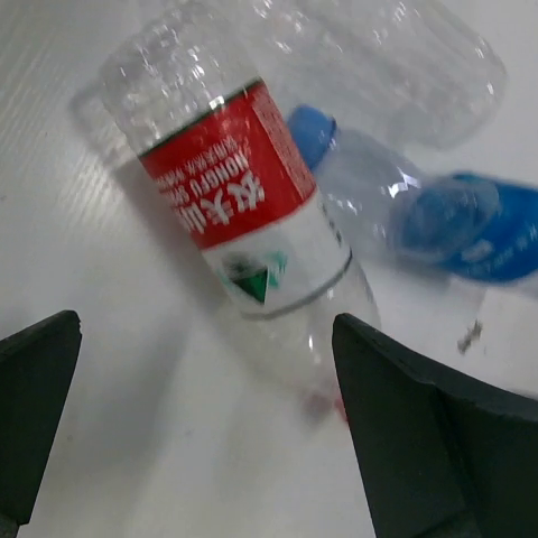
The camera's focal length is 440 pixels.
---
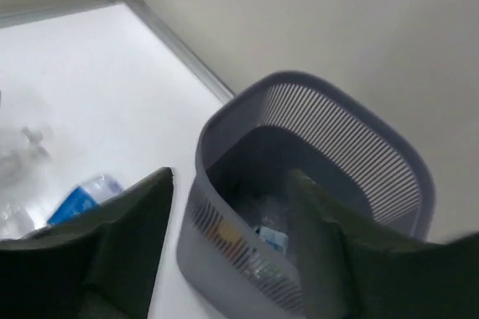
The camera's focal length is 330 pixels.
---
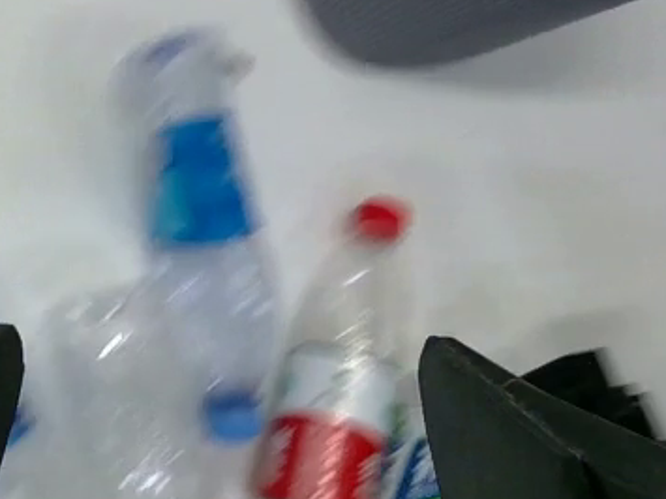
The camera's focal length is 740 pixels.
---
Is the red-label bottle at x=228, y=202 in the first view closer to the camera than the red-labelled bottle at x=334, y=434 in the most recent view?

Yes.

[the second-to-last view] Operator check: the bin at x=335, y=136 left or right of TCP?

Right.

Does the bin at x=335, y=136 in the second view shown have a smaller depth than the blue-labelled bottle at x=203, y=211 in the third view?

No.

